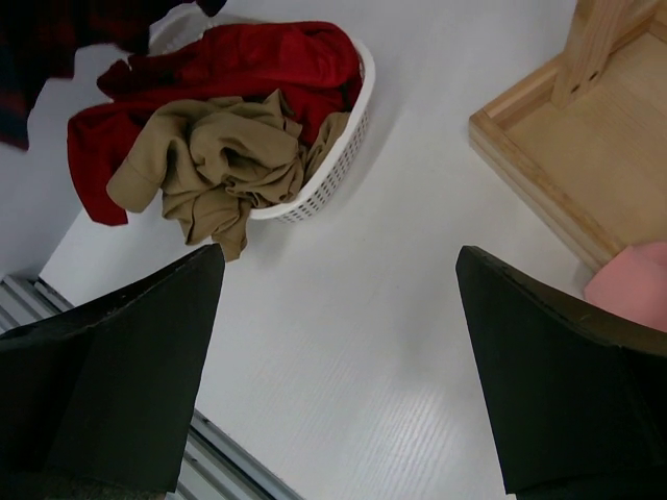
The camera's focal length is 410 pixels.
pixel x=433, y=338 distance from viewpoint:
0.41 m
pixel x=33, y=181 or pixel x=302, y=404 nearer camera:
pixel x=302, y=404
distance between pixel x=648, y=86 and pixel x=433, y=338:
0.33 m
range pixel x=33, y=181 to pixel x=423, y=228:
0.56 m
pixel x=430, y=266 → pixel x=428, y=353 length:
0.09 m
